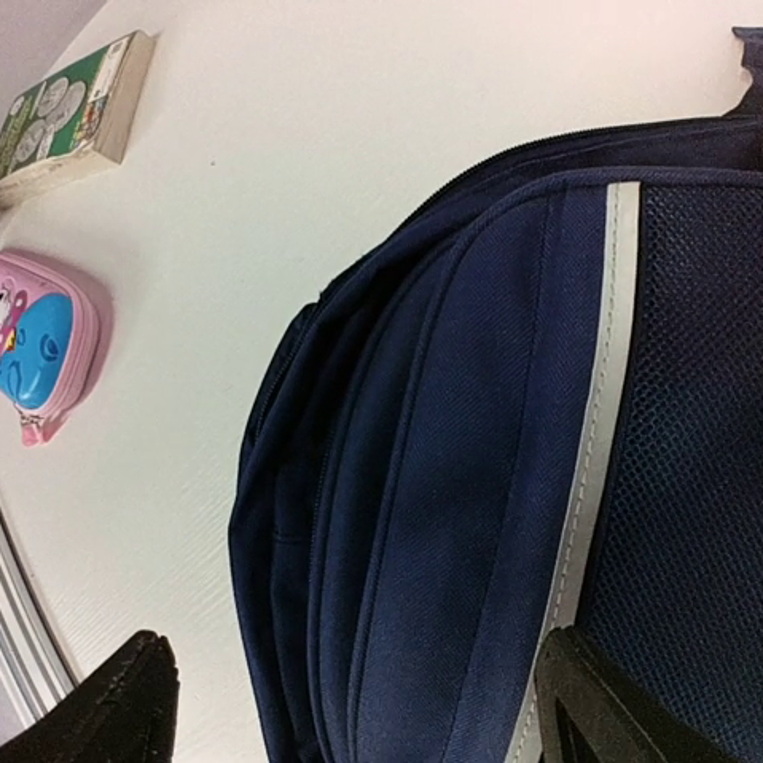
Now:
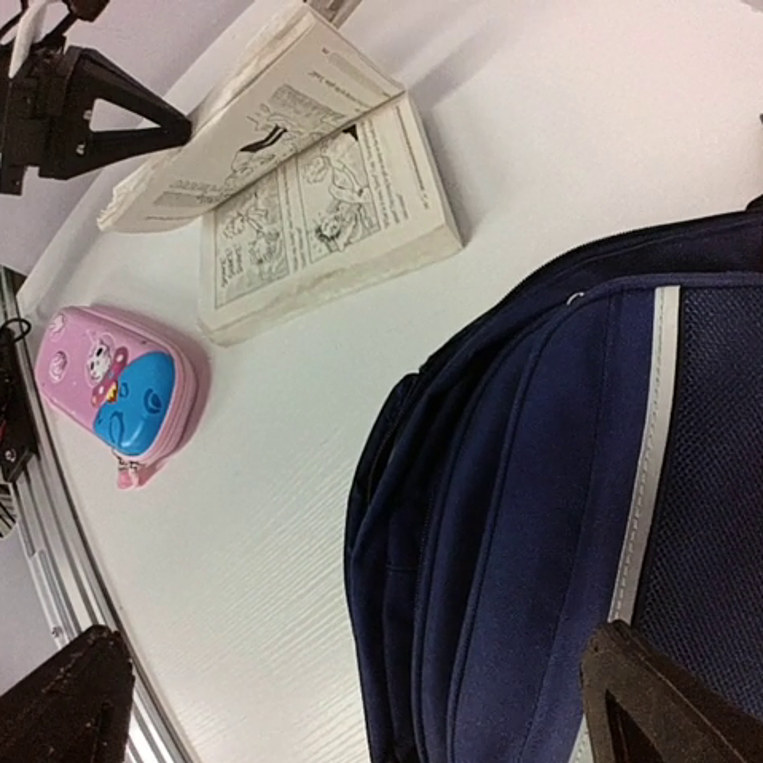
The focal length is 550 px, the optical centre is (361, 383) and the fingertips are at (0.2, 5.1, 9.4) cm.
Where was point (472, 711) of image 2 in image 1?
[375, 720]
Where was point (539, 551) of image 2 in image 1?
[453, 525]
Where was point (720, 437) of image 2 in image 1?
[696, 378]
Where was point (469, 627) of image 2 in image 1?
[367, 617]
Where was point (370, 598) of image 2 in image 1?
[253, 575]
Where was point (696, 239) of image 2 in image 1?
[658, 144]
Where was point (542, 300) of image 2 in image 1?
[464, 207]
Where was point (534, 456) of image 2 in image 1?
[446, 398]
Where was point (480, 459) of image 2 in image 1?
[382, 404]
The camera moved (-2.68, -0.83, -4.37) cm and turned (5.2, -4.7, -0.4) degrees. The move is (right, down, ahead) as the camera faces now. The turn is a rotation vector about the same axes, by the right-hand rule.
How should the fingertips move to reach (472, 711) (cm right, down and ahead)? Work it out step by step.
In image 1: (375, 720)
Lens distortion: too large to triangulate
Estimated depth ≈ 18.0 cm
Right of the camera ≈ 4.2 cm
Down from the camera ≈ 12.4 cm
Offset = (right, down, depth) - fingertips = (4.2, 12.4, 18.0) - (0.2, 5.1, 9.4) = (4.0, 7.3, 8.6) cm
Between the fingers? no
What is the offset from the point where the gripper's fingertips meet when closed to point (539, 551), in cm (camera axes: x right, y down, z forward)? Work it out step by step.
In image 1: (453, 525)
Lens distortion: too large to triangulate
Estimated depth ≈ 18.2 cm
Right of the camera ≈ 6.3 cm
Down from the camera ≈ 6.0 cm
Offset = (right, down, depth) - fingertips = (6.3, 6.0, 18.2) - (0.2, 5.1, 9.4) = (6.1, 0.9, 8.8) cm
Between the fingers? no
